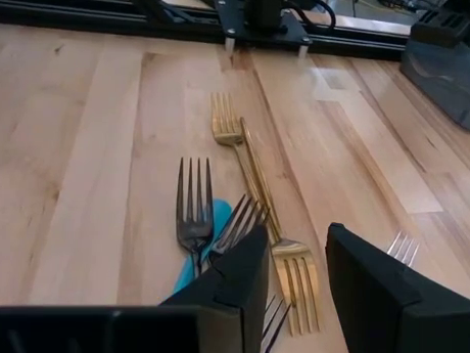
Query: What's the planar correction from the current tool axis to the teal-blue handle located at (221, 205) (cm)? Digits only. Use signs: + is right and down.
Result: [-5, 5]
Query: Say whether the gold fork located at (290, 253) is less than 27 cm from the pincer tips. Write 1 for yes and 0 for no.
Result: 1
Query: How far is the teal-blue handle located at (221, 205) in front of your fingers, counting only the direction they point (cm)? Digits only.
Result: 13
